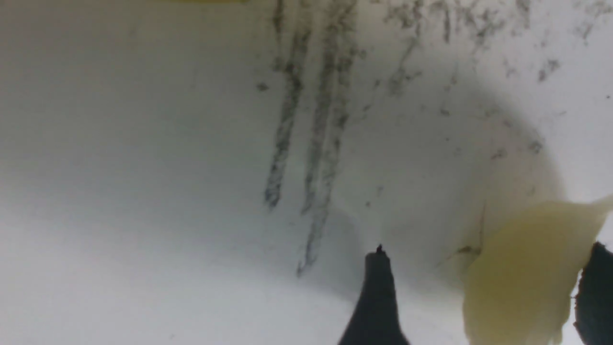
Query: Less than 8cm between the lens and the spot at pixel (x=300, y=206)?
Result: no
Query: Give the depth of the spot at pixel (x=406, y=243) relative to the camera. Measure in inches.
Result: 4.9in
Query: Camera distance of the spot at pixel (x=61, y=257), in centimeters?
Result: 12.2cm
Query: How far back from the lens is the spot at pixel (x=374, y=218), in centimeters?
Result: 12.2cm
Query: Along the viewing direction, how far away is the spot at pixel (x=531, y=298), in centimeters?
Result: 10.5cm
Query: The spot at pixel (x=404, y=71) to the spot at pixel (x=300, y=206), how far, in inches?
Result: 1.8in
